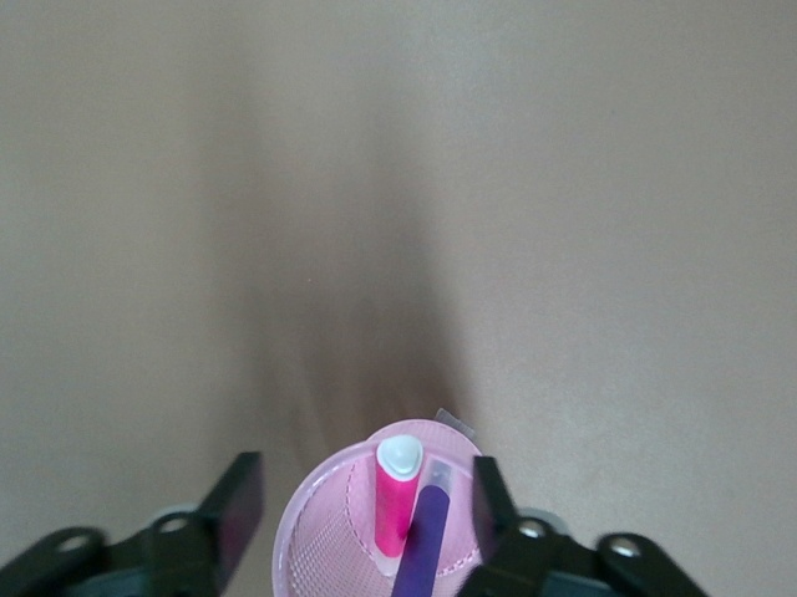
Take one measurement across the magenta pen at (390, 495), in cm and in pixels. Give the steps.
Actual span ≈ 1.5 cm
Endpoints: (376, 495), (416, 496)
Span in pixels = sqrt((416 - 376)^2 + (496 - 495)^2) = 40 px
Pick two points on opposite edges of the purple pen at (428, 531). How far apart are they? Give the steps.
Actual span ≈ 1.4 cm
Endpoints: (410, 527), (444, 535)
Span in pixels = sqrt((444 - 410)^2 + (535 - 527)^2) = 35 px
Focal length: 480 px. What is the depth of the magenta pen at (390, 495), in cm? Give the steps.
Depth = focal length * actual span / span in pixels = 480 * 1.5 / 40 = 18.0 cm
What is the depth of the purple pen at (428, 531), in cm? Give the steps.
Depth = focal length * actual span / span in pixels = 480 * 1.4 / 35 = 19.2 cm
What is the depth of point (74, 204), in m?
0.30
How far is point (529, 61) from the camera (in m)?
0.28
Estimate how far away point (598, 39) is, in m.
0.28
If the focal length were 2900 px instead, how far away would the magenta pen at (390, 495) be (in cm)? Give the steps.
Depth = focal length * actual span / span in pixels = 2900 * 1.5 / 40 = 108.8 cm
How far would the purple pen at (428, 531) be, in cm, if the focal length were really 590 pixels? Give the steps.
Depth = focal length * actual span / span in pixels = 590 * 1.4 / 35 = 23.6 cm
